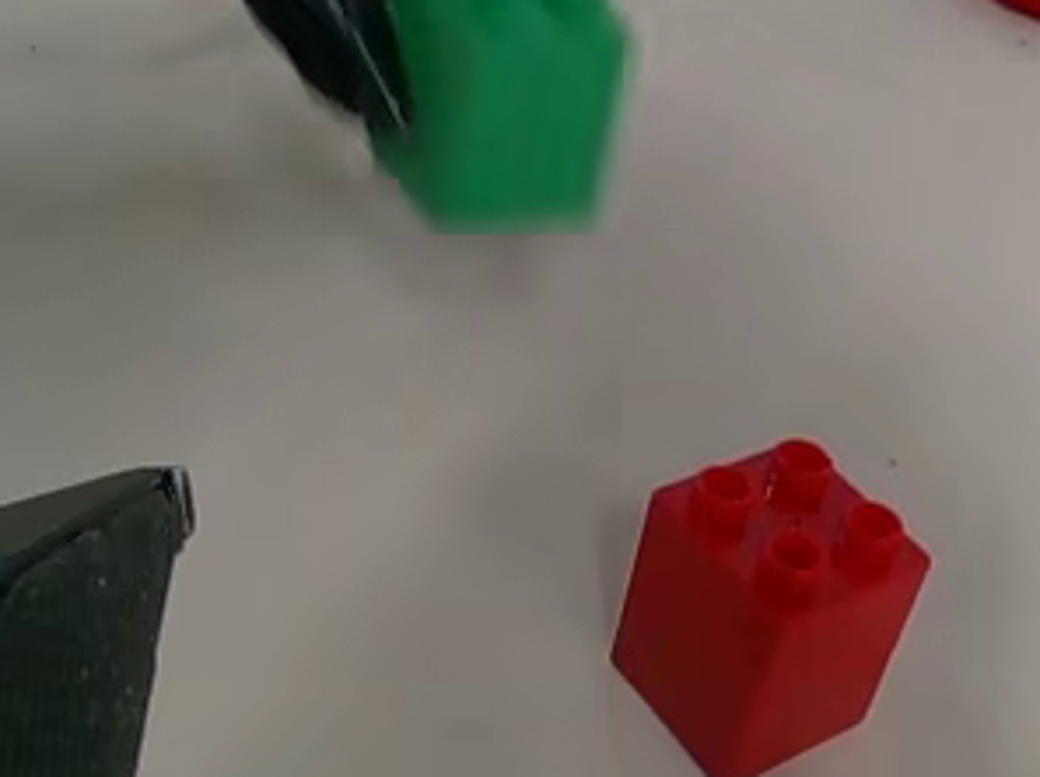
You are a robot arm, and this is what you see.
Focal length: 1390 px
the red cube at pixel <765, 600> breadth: 0.05 meters.
